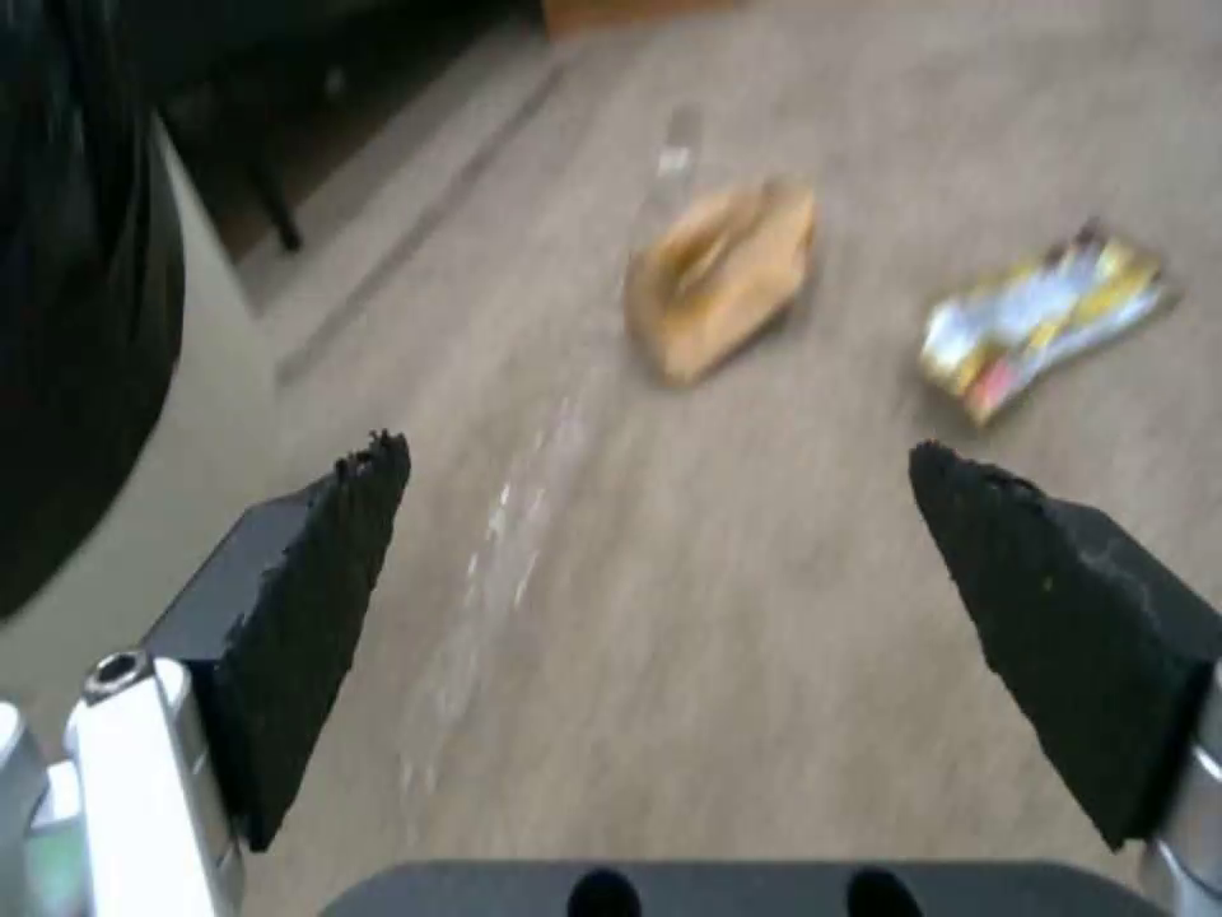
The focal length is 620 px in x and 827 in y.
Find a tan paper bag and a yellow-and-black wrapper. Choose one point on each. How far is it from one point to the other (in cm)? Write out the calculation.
Tan paper bag: at (719, 274), depth ~ 49.3 cm
Yellow-and-black wrapper: at (1039, 320), depth ~ 42.2 cm
Offset in the image plane ~ 21.1 cm
Depth offset = 49.3 - 42.2 = 7.1 cm
Distance = sqrt(offset in the image plane**2 + depth offset**2) = sqrt(21.1**2 + 7.1**2) = 22.3 cm
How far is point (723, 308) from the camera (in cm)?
48.8
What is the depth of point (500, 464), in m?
0.491
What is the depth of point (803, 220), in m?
0.494
